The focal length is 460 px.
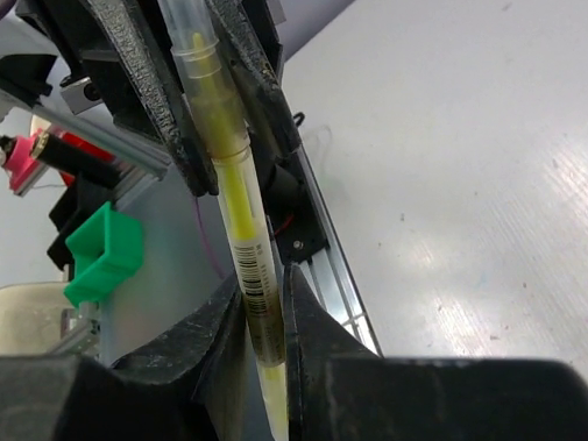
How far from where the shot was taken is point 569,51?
1.559 feet

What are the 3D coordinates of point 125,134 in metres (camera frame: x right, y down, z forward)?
(-0.308, -0.157, 0.822)

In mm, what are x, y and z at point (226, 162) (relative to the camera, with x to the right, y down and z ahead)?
(-14, -12, 94)

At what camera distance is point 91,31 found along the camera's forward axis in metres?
0.131

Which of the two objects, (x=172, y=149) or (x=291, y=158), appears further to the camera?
(x=291, y=158)

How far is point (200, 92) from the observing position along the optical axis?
0.084 meters

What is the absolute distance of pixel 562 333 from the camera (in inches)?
15.41

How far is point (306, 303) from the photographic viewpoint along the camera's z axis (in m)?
0.104

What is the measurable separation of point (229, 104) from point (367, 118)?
55.7 centimetres

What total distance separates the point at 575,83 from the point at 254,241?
0.481 m

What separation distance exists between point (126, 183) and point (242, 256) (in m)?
0.953

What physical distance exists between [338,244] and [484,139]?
20.7 centimetres

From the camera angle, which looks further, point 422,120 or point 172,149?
point 422,120

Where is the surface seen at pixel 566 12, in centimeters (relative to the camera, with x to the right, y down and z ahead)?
(29.4, -22.5, 49.3)

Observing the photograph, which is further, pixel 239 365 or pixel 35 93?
pixel 35 93

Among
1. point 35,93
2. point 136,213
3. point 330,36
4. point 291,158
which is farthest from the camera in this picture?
point 136,213

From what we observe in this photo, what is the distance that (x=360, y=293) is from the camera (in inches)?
20.83

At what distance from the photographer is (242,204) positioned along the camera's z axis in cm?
10.0

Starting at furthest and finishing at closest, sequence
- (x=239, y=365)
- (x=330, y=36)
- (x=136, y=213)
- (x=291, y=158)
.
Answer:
(x=136, y=213) → (x=330, y=36) → (x=291, y=158) → (x=239, y=365)

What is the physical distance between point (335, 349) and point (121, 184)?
1.003 m

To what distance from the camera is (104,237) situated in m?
0.867

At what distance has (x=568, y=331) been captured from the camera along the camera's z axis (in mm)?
389

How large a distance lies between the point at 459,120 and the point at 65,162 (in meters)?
0.780
